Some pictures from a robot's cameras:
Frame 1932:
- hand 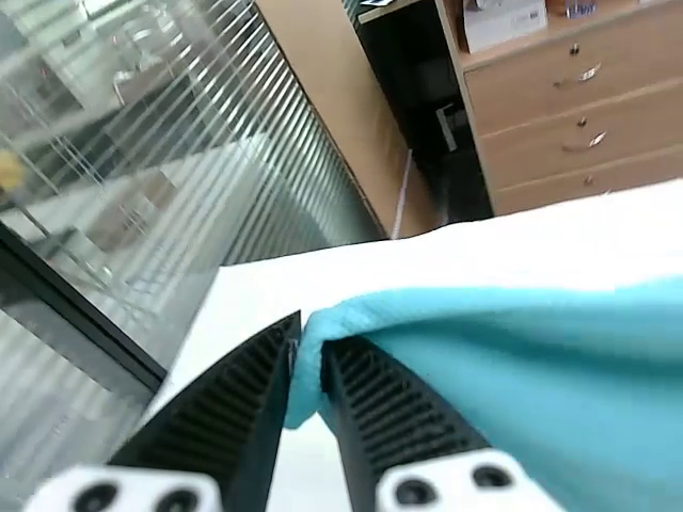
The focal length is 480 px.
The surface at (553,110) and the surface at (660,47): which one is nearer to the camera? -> surface at (660,47)
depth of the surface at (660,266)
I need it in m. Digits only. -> 0.49
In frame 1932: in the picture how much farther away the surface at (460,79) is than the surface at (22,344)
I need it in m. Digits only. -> 0.76
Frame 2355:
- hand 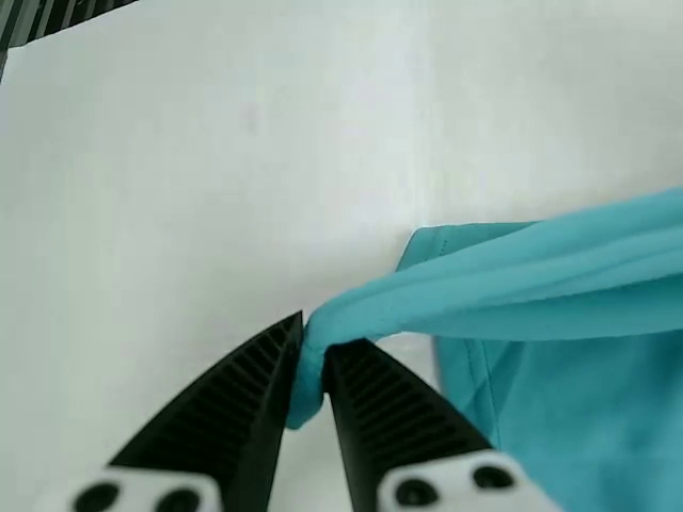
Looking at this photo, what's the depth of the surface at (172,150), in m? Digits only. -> 0.34
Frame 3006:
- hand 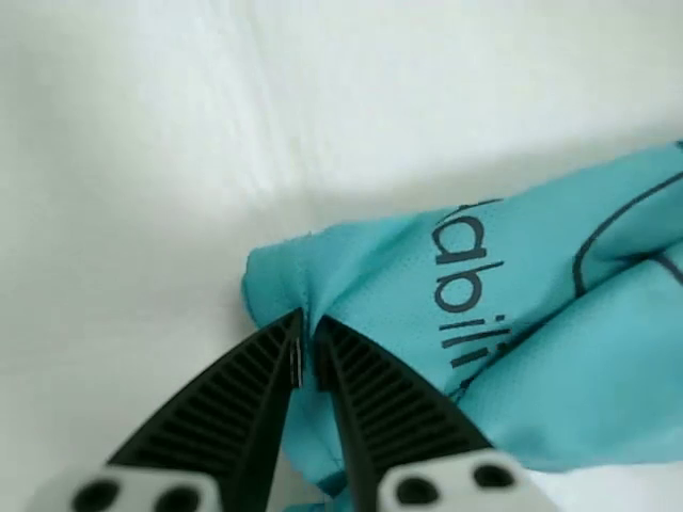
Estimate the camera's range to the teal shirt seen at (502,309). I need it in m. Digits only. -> 0.15
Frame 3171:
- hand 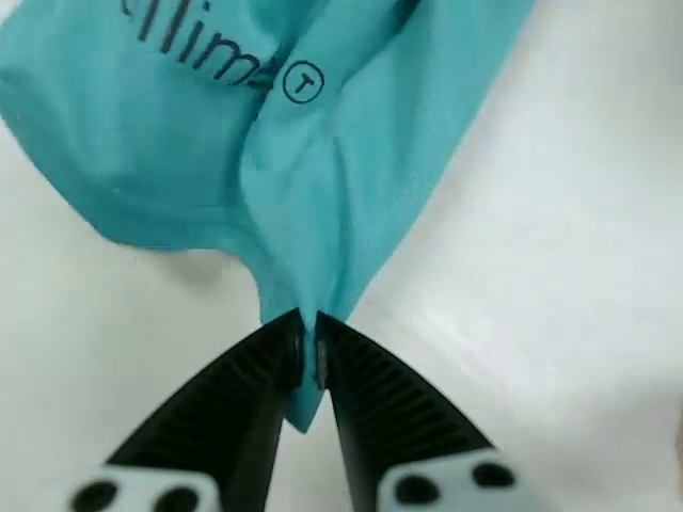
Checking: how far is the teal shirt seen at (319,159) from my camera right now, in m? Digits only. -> 0.16
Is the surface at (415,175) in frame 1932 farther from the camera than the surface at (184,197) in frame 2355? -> Yep
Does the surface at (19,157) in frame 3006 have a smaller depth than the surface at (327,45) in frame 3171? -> Nope
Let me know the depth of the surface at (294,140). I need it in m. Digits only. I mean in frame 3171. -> 0.16
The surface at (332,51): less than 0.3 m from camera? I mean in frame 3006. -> Yep
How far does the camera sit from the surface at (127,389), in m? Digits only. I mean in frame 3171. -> 0.26
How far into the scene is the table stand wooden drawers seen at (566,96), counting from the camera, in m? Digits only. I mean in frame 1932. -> 1.23
